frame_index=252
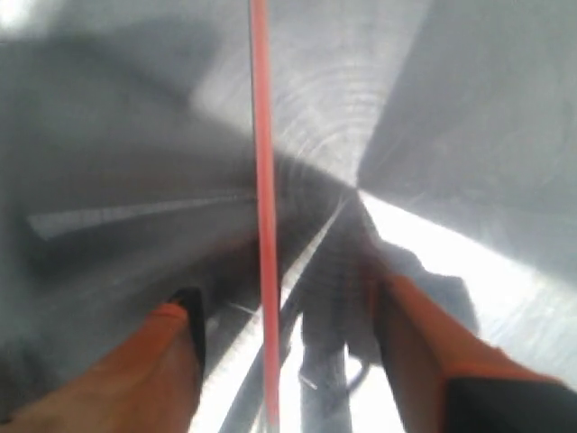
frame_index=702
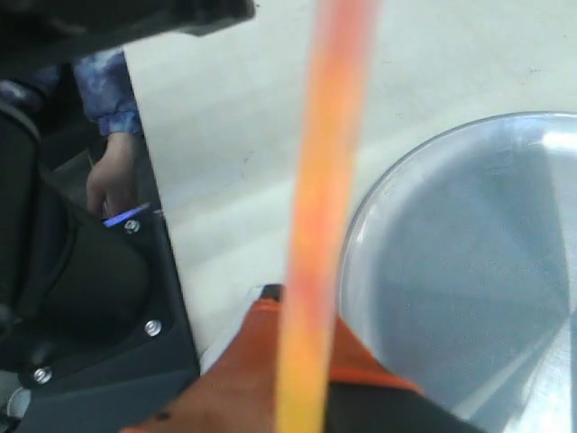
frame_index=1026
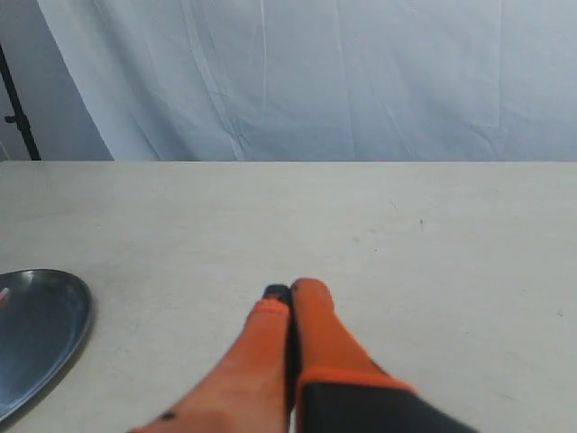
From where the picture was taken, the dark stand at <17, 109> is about 998 mm away.
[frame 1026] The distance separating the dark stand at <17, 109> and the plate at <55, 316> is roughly 714 mm.
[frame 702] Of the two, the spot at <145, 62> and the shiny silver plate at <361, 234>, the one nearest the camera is the shiny silver plate at <361, 234>.
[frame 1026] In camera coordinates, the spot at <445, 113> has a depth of 758 mm.
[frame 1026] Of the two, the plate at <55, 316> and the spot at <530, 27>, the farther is the spot at <530, 27>.
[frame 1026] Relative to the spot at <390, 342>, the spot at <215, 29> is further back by 448 mm.
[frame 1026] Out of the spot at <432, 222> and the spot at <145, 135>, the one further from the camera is the spot at <145, 135>.
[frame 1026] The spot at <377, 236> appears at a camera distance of 513 mm.
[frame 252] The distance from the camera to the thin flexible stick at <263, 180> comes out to 140 mm.
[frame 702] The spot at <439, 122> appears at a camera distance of 331 mm.
